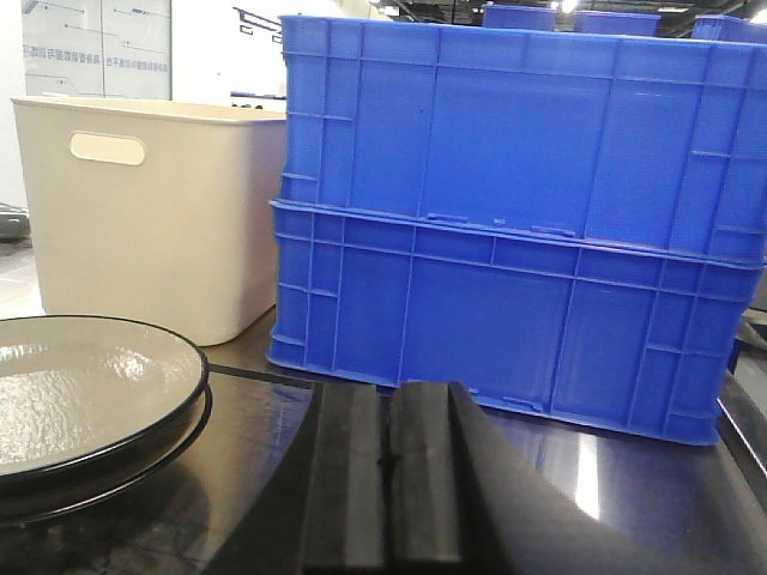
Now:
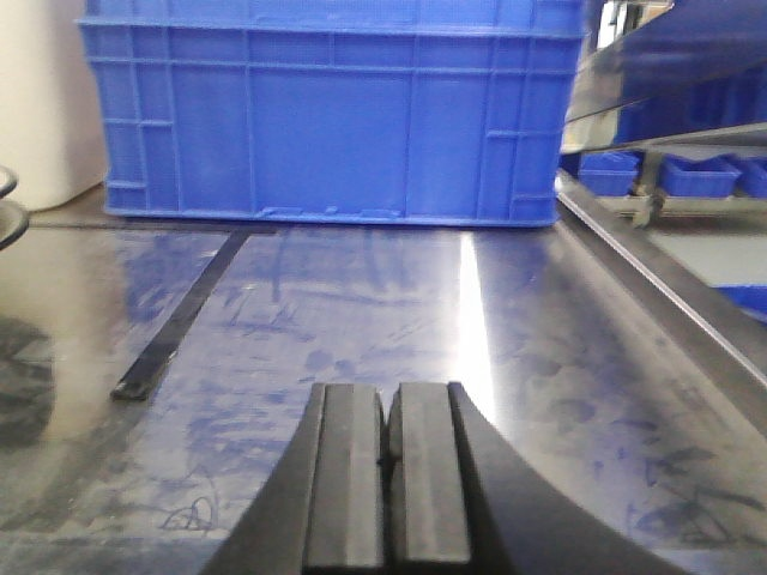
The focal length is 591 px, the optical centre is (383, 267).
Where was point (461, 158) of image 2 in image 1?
[615, 365]
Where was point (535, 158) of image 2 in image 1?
[697, 377]
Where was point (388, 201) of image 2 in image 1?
[533, 394]
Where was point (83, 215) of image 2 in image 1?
[247, 357]
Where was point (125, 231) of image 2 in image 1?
[279, 386]
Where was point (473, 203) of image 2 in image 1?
[624, 410]
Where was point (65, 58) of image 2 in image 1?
[255, 220]
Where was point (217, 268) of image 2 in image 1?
hidden
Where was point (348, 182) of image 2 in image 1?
[493, 369]
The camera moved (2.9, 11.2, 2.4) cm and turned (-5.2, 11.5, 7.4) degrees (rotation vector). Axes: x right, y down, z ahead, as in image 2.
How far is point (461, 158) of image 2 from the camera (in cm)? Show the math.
Match in image 1: (615, 365)
Lens distortion: small
Without the rotation = (615, 365) rotated by (5.2, -11.5, -7.4) degrees = (492, 285)
Shift in y = 285 - 158 = 127 px
Pixels from centre = 285 - 267 = 18 px
Depth = (focal length × move down - pixels from centre × move ahead) / shift = (591 × 11.2 - 18 × 2.4) / 127 = (6619.2 - 43.2) / 127 = 6576 / 127 = 51.8 cm
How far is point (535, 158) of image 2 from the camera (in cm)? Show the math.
Match in image 1: (697, 377)
Lens distortion: small
Without the rotation = (697, 377) rotated by (5.2, -11.5, -7.4) degrees = (563, 285)
Shift in y = 285 - 158 = 127 px
Pixels from centre = 285 - 267 = 18 px
Depth = (focal length × move down - pixels from centre × move ahead) / shift = (591 × 11.2 - 18 × 2.4) / 127 = (6619.2 - 43.2) / 127 = 6576 / 127 = 51.8 cm
